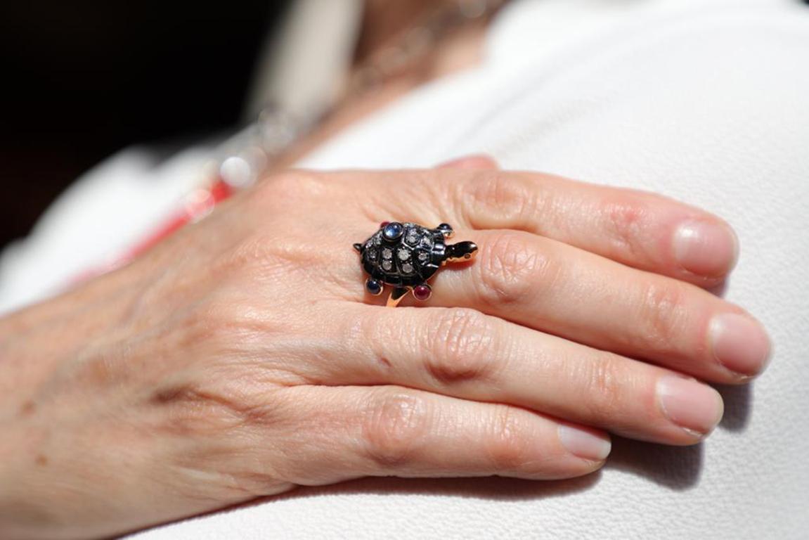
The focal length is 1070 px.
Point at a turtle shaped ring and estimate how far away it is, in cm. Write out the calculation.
Position in the image: (408, 258)
Edges: (363, 268), (473, 242)
Apparent span = √((473 − 363)² + (268 − 242)²) = 113 px
Physical span ≈ 2.3 cm
Distance = focal length × physical span ÷ apparent span = 1070 × 2.3 ÷ 113 = 21.8 cm
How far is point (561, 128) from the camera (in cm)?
25.0
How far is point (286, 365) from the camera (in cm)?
22.0
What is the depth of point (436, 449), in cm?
20.9
